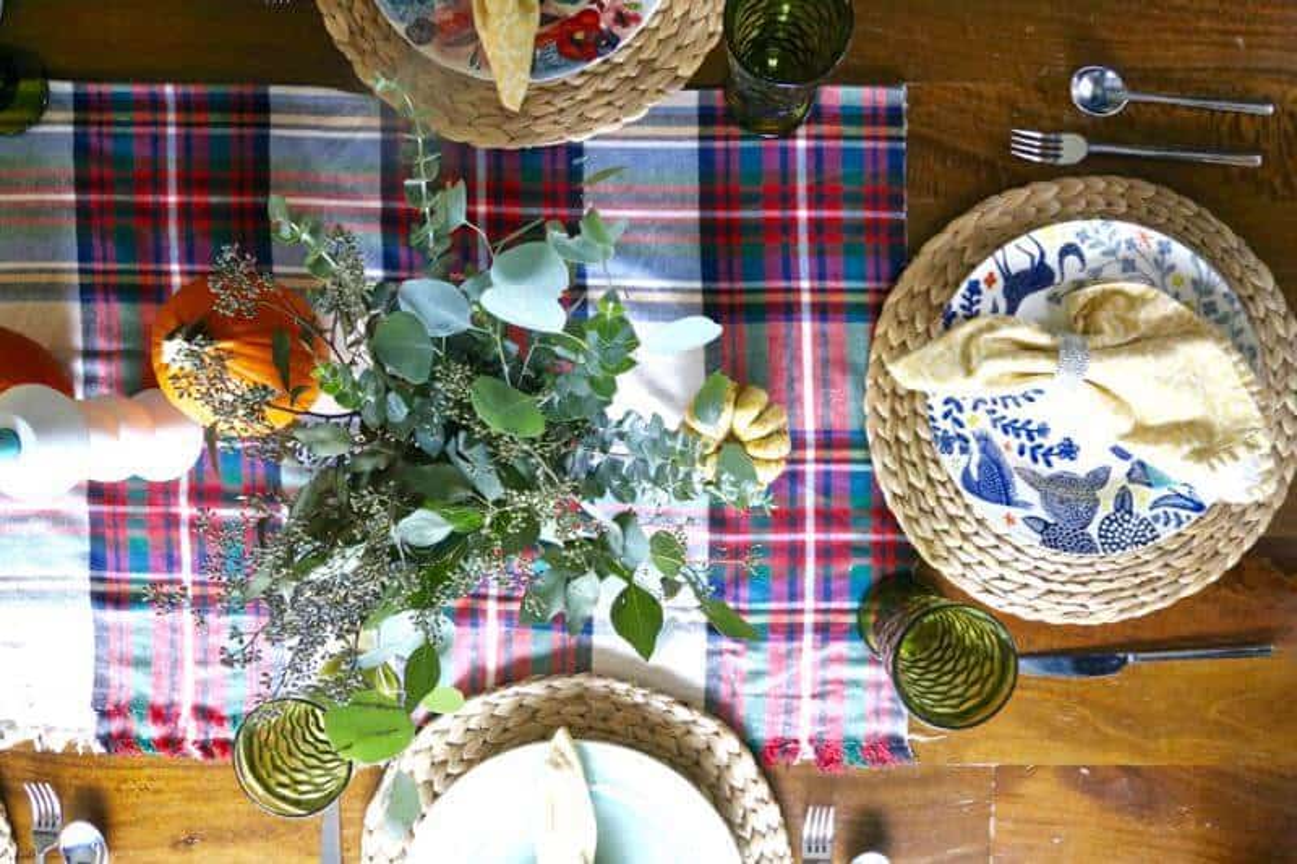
(1) Which thing is bigger actually, the silver spoon located at (1117,96) or the folded napkin located at (1121,383)?
Solution: the folded napkin
(2) Measure longest side of the silver fork located at (1080,149). [m] Roughly is fine.
Solution: 0.2 metres
(3) how far away is the silver fork located at (1080,149) from the camera in this shot
[m] Roughly is fine.
Solution: 1.3 metres
